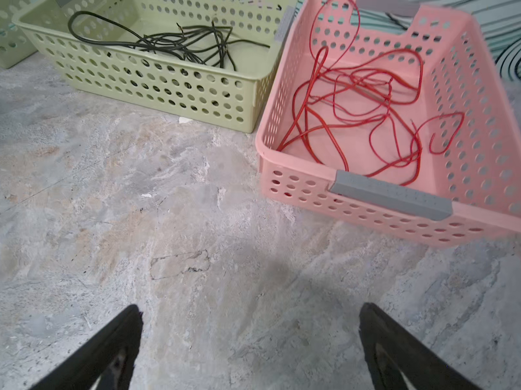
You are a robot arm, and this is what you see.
1. Distance, please: fingertips to the pink basket at column 301, row 200.
roughly 15.0 centimeters
